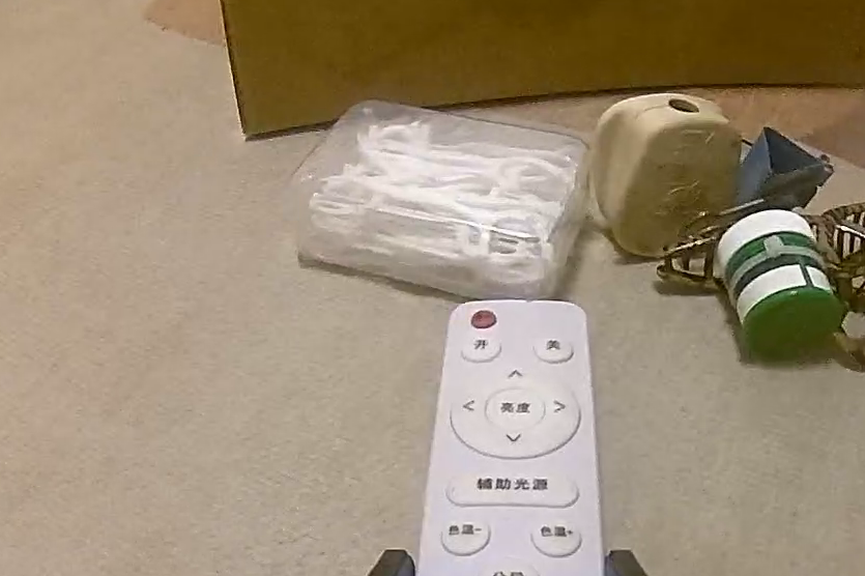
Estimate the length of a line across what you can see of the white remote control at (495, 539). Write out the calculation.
Real span: about 3.4 cm
Opposite edges: (421, 539), (600, 539)
Span in pixels = 600 - 421 = 179 px
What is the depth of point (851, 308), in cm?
22.1
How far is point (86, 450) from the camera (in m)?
0.19
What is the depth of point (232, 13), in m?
0.24
